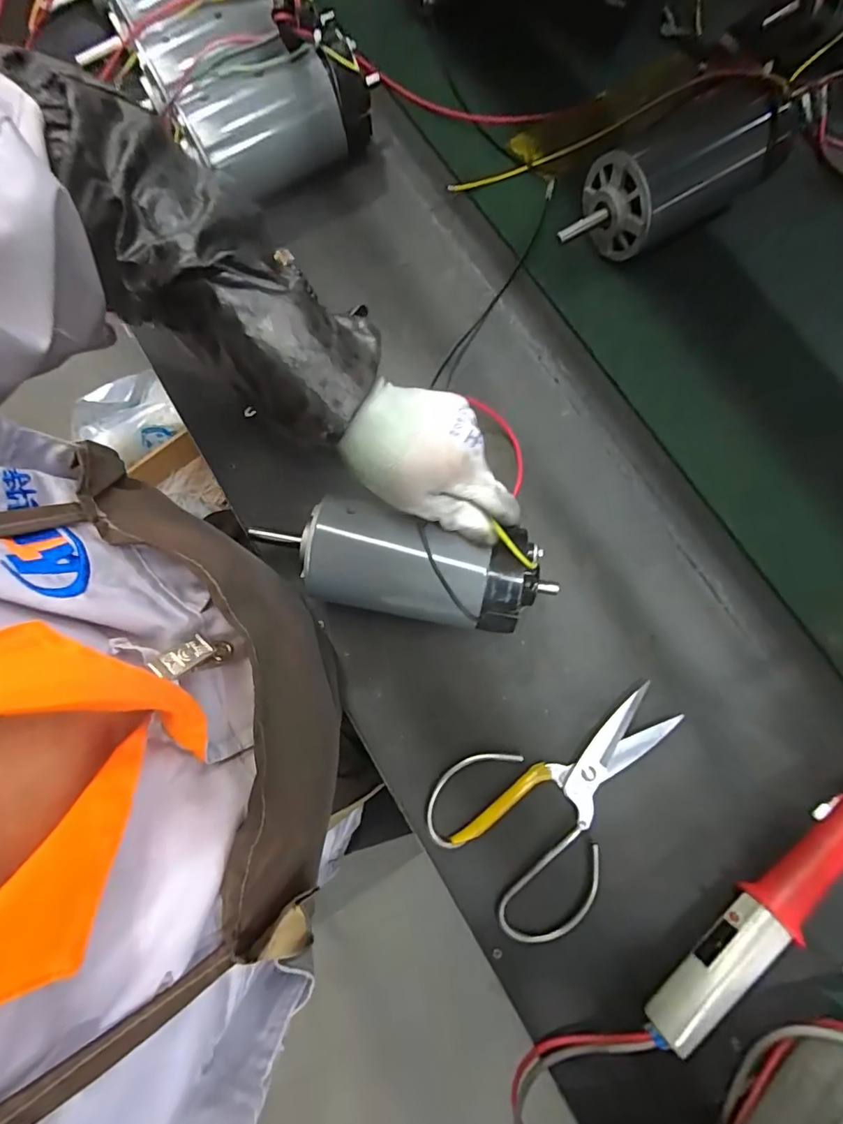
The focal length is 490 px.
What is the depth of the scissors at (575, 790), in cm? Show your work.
Edges: (436, 846), (648, 682)
True span parallel to the image plane: about 20.0 cm
Apparent span = sqrt((648 - 436)^2 + (846 - 682)^2) = 268 px
Distance from the camera = focal length * true span / apparent span = 490 * 20.0 / 268 = 36.6 cm
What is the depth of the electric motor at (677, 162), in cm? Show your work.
Edges: (561, 243), (790, 102)
True span parallel to the image plane: about 23.9 cm
Apparent span = sqrt((790 - 561)^2 + (243 - 102)^2) = 269 px
Distance from the camera = focal length * true span / apparent span = 490 * 23.9 / 269 = 43.5 cm
